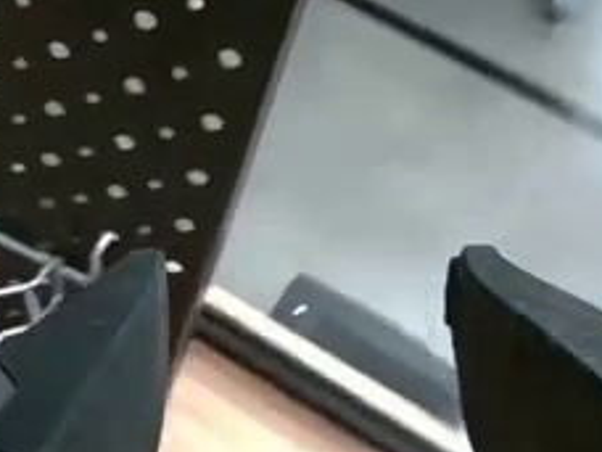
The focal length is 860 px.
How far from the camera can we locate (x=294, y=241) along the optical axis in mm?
1669

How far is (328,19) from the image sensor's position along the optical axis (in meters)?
2.064

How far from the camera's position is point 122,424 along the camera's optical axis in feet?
0.263

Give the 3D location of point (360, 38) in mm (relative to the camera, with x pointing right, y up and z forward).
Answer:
(141, 458, 2056)

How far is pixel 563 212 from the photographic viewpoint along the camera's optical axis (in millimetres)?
1889

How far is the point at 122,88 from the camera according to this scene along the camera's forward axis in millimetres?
246

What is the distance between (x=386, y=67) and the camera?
2.015 m

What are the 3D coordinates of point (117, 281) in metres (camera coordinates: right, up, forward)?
(-0.020, -0.006, 0.093)

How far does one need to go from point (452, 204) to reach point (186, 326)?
154.0cm

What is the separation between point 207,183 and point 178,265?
0.155 feet

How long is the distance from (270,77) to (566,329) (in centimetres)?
15.2

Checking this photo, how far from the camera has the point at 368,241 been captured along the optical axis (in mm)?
1714

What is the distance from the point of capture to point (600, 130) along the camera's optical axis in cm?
207.9

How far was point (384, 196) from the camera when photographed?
1.790 meters

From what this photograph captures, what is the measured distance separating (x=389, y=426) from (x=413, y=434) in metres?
0.015

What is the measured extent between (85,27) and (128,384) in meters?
0.173

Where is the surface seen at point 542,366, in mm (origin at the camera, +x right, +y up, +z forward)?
(22, -13, 83)
